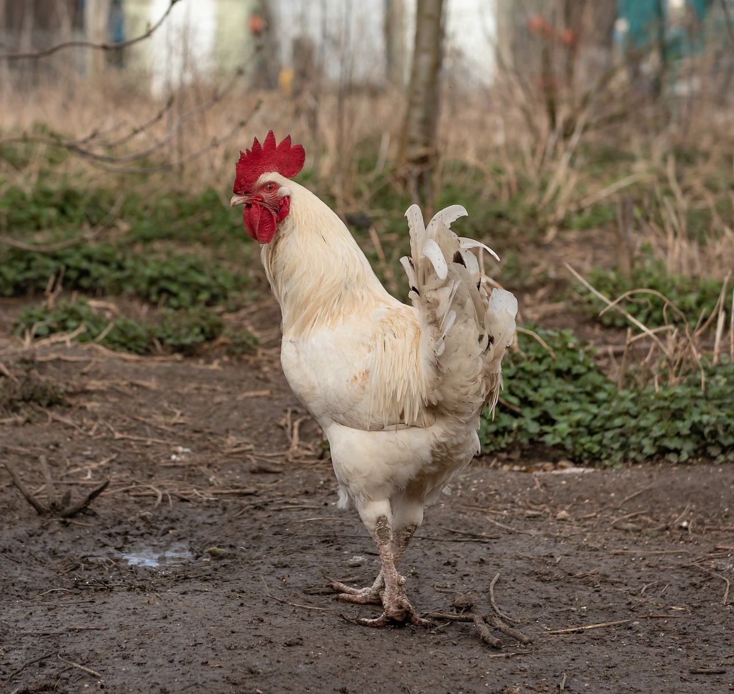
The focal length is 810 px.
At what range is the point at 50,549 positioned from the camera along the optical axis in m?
3.91

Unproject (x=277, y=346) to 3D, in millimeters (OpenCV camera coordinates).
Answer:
(-760, -2, 6914)

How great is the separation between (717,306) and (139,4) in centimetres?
2102

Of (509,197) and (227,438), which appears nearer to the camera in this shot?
(227,438)

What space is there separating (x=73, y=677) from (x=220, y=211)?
21.3 ft

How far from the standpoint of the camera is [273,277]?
12.1ft

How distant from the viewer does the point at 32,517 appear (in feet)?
13.6

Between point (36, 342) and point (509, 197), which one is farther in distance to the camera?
point (509, 197)

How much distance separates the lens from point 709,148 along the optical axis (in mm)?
11797

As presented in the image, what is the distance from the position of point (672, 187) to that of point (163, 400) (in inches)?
252

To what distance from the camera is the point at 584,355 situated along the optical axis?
548 cm

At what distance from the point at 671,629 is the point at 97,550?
265 cm

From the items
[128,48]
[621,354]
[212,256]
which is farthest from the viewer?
[128,48]

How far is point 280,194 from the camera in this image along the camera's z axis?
350 centimetres

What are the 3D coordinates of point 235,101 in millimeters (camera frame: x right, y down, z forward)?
(-1699, -3186, 10516)

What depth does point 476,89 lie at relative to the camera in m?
12.3

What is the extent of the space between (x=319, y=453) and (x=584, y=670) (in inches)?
103

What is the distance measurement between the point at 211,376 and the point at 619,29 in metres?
12.6

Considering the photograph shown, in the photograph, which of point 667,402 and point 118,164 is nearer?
point 667,402

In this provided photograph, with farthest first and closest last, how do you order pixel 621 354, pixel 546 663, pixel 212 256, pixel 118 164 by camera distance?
pixel 118 164 → pixel 212 256 → pixel 621 354 → pixel 546 663

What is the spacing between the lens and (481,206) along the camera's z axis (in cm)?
894

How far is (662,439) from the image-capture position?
4816 mm

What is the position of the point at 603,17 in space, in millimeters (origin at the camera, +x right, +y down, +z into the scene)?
(3573, -4976, 12250)
